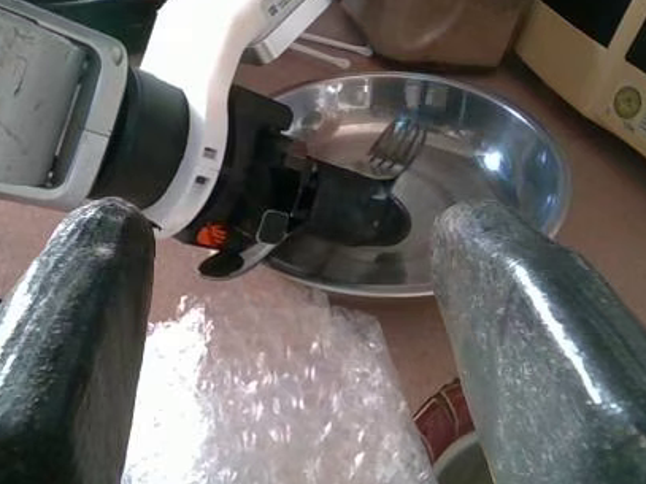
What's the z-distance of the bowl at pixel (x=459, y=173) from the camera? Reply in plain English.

34.7 centimeters from the camera.

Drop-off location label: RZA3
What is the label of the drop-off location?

The drop-off location is labelled RZA3.

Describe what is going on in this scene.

A white and black robot arm reaches over a shiny round dish with a fork in it, on a brownish surface. Clear bubble wrap lies in front of the dish, and two dark gripper fingers frame the view from either side. Part of a cream-coloured object with a dial shows at the upper right.

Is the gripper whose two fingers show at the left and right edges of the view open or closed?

It is open.

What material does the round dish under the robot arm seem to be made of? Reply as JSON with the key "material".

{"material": "metal"}

